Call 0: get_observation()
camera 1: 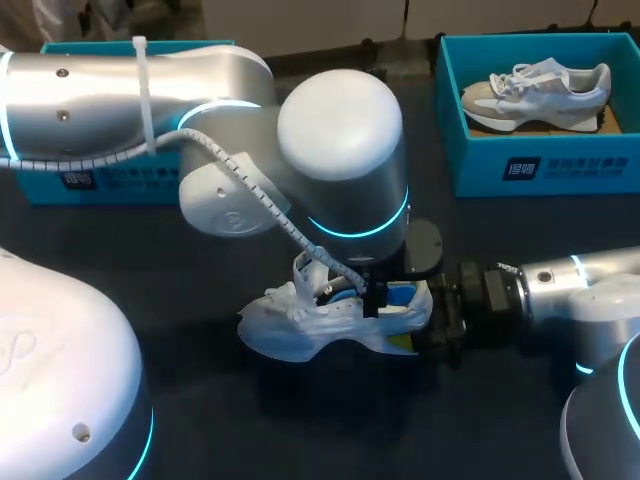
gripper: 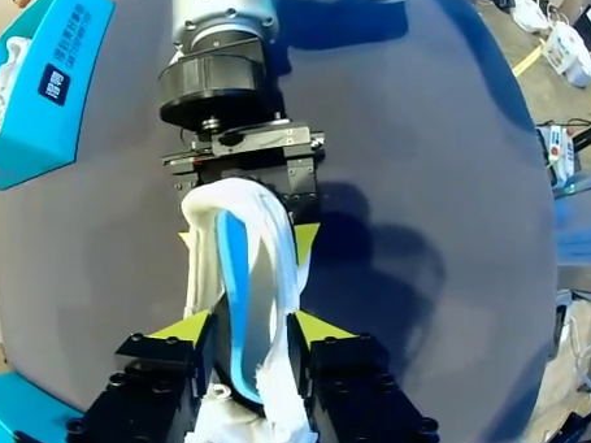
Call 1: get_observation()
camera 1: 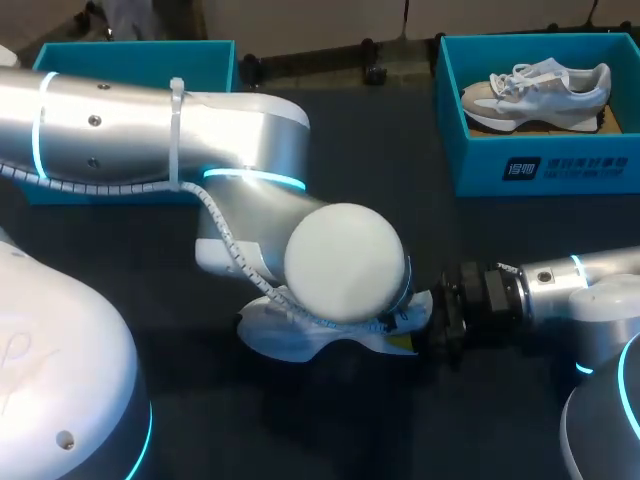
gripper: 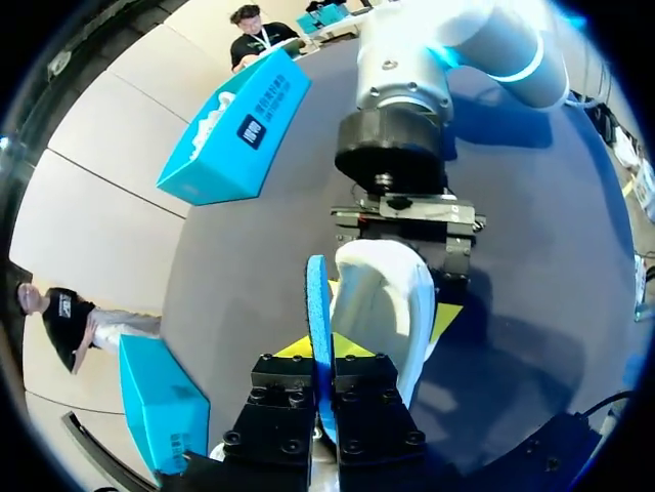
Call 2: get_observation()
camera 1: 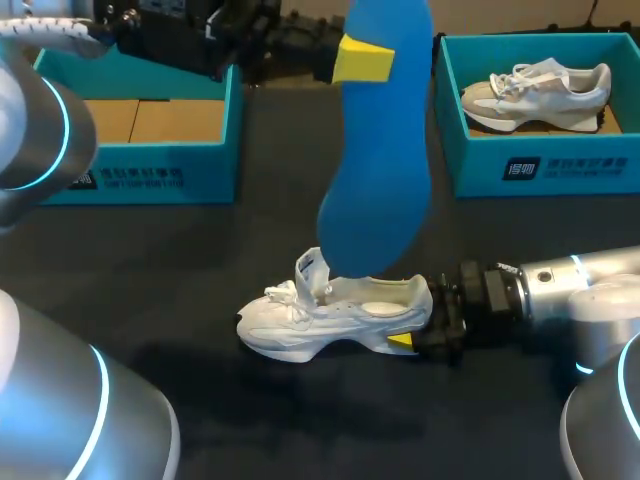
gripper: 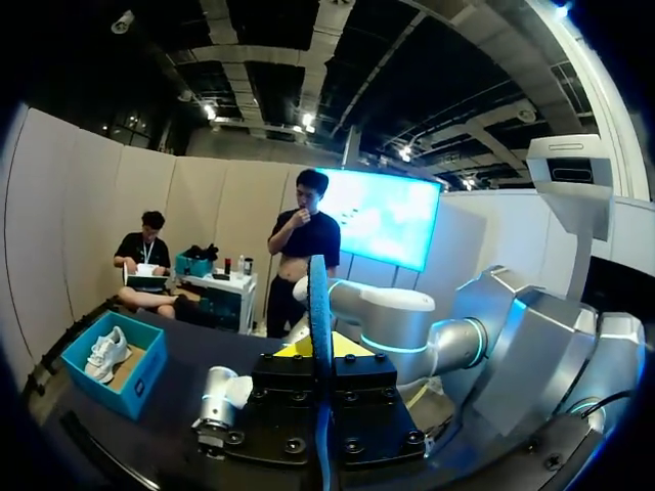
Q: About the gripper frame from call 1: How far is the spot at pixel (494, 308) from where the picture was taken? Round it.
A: 0.15 m.
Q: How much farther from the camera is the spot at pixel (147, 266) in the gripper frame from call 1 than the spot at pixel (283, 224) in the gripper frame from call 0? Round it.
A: 1.06 m.
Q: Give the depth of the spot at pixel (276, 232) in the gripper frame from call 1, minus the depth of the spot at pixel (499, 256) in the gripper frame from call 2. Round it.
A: -1.56 m.
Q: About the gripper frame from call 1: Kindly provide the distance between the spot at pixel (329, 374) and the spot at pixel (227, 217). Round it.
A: 0.40 m.
